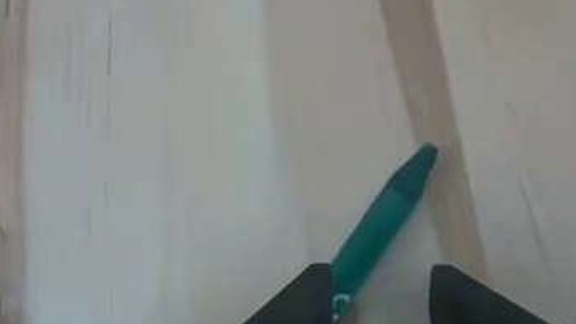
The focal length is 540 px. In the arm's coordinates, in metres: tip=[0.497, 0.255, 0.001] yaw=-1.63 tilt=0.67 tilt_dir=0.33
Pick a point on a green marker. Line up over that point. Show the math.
Green marker: at (378, 229)
Spot straight below the gripper: (389, 288)
Gap right in the picture ≈ -0.001 m
Gap up in the picture ≈ 0.012 m
Picture right, in the arm's axes = (cos(yaw), sin(yaw)) = (cos(-1.63), sin(-1.63)) = (-0.059, -0.998)
Picture up, in the arm's axes = (-sin(yaw), cos(yaw)) = (0.998, -0.059)
Move = gap right × picture right + gap up × picture up = -0.001 × (-0.059, -0.998) + 0.012 × (0.998, -0.059) = (0.012, 0.000) m
New position = tip + move = (0.497, 0.255) + (0.012, 0.000) = (0.509, 0.255) m
Length of the move = √(0.012² + 0.000²) = 0.012 m
Lined up before moving (within 0.02 m)? 0.012 < 0.02, so yes
